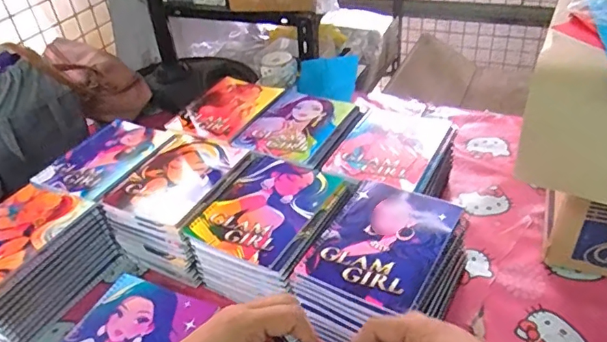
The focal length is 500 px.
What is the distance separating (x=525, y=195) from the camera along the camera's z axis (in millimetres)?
831

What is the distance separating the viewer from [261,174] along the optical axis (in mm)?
773

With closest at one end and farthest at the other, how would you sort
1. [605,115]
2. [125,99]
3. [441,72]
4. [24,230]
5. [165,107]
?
[605,115], [24,230], [125,99], [165,107], [441,72]

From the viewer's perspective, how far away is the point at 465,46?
1881 mm

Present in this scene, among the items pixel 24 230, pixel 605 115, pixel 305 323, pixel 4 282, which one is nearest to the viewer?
pixel 305 323

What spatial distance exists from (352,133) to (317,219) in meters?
0.207

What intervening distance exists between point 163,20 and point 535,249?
937 mm

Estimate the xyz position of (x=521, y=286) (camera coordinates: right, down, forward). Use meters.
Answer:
(0.304, 0.161, 0.695)

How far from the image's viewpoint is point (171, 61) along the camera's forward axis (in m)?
1.183

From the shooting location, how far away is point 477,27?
1.846 meters

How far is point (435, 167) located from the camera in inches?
30.12

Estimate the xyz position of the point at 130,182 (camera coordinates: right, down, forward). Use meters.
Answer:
(-0.276, 0.019, 0.793)

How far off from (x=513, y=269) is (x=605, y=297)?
0.119m

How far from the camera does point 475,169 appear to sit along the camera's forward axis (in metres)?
0.904

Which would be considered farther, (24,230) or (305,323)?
(24,230)

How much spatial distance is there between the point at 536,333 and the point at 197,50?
1.290m

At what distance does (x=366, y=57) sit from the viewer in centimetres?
154.0

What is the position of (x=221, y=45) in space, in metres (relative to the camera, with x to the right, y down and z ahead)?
(-0.272, -0.417, 1.655)

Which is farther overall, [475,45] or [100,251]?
[475,45]

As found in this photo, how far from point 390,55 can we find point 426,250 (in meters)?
1.374

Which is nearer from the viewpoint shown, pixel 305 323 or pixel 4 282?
pixel 305 323

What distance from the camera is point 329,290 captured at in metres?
0.591

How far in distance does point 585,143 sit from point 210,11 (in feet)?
3.149
